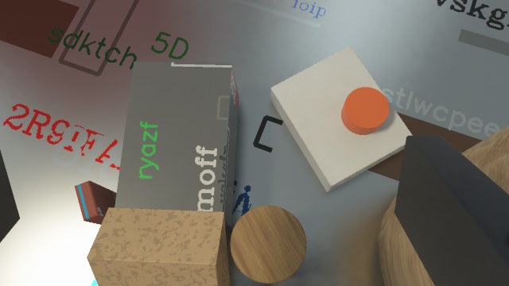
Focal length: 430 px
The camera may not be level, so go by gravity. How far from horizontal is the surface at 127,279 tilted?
About 54 deg.
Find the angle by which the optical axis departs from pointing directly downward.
About 16 deg.
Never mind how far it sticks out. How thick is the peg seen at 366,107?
About 29 millimetres.
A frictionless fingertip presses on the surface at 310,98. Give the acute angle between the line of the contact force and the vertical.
About 0 deg.
